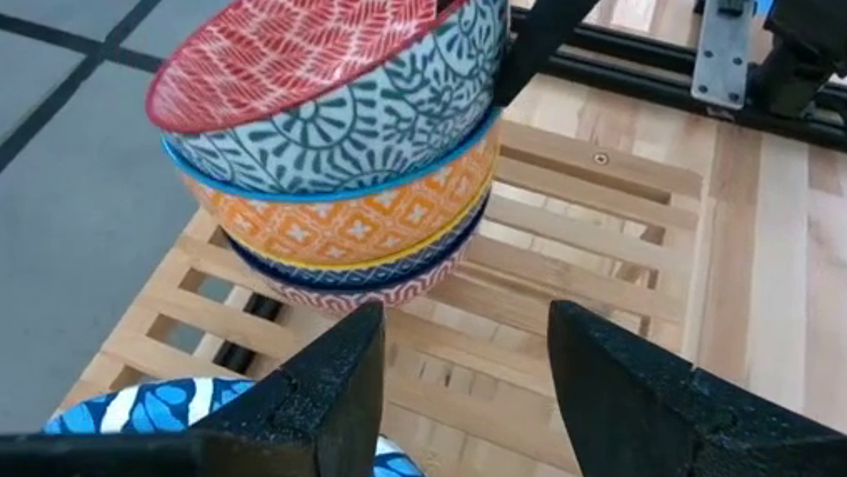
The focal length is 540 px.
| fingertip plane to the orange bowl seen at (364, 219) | 5 centimetres |
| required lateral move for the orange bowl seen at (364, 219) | Left |
